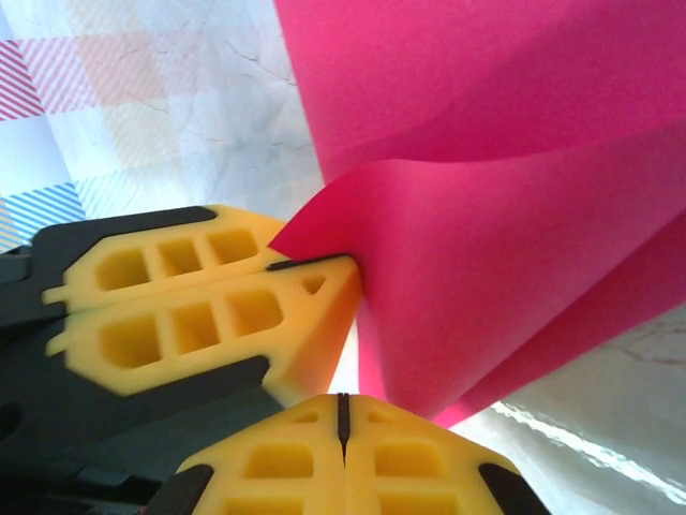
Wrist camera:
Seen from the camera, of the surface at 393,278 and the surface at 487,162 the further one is the surface at 393,278.
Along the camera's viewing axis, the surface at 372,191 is 3 in out.
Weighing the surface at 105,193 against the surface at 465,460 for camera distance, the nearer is the surface at 465,460.
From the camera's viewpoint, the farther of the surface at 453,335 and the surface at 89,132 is the surface at 89,132.
